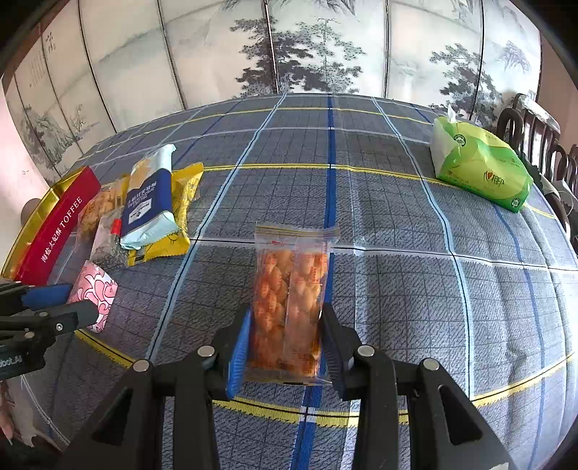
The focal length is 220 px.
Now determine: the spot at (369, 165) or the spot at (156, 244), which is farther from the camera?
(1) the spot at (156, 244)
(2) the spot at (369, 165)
(2)
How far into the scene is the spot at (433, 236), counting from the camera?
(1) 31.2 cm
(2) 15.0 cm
(2)
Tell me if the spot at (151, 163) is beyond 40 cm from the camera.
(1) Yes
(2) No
(2)
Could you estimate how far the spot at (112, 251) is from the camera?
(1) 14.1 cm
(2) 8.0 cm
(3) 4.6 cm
(1)
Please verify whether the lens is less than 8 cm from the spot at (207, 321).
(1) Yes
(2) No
(2)
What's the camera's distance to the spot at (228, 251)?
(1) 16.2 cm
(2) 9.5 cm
(1)
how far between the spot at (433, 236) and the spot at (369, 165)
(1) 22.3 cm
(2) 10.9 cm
(2)
